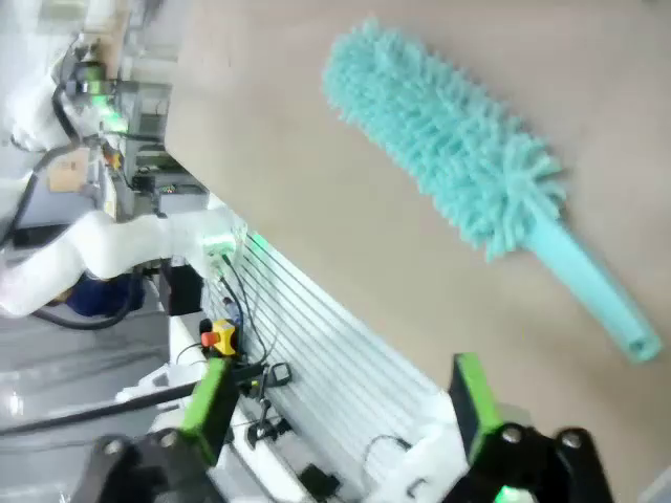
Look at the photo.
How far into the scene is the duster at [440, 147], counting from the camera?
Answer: 292 millimeters
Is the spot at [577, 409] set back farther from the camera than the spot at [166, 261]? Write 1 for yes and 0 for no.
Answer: 0
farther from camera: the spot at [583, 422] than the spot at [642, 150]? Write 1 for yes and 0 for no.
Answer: 1
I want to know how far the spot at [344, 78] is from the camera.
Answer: 352 millimeters
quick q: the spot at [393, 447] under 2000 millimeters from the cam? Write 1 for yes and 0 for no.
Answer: 1
